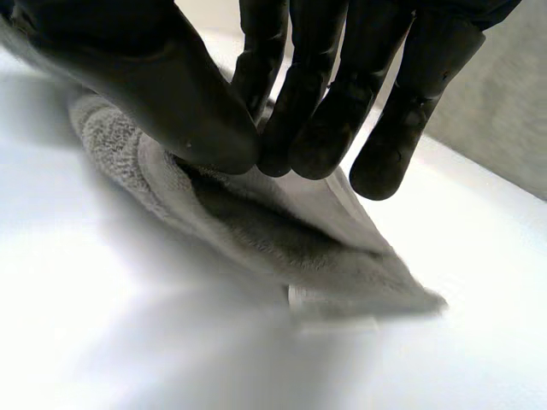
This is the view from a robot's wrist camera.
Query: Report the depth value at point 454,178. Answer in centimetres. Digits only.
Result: 47.4
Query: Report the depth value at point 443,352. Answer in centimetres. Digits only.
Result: 22.5
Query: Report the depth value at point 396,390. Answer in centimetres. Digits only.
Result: 19.3
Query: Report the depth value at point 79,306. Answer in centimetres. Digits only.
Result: 16.7
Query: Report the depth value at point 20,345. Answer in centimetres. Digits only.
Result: 14.8
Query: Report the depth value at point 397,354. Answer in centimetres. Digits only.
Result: 21.1
